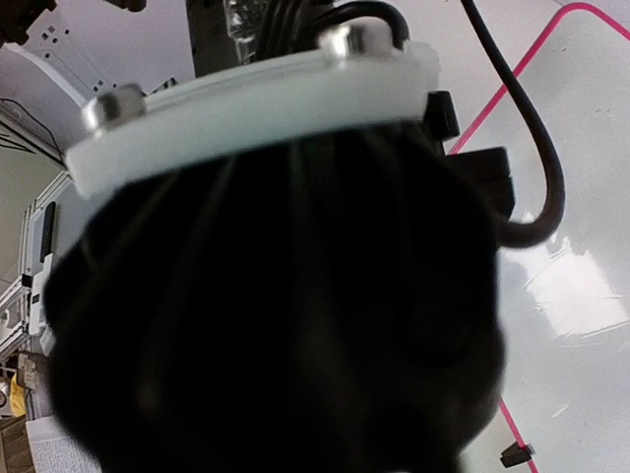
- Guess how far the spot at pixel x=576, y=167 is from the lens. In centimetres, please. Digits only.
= 18.8
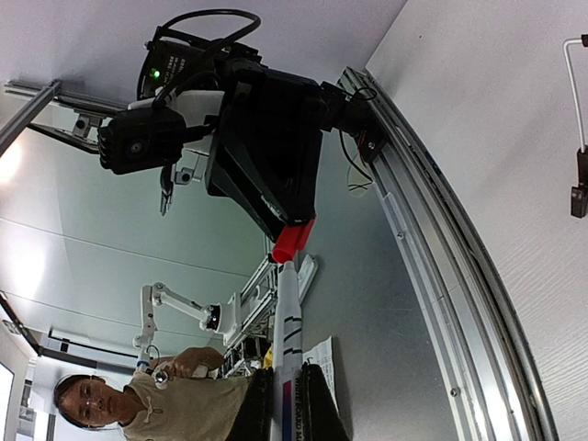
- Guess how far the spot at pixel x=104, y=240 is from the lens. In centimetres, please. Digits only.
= 157.2
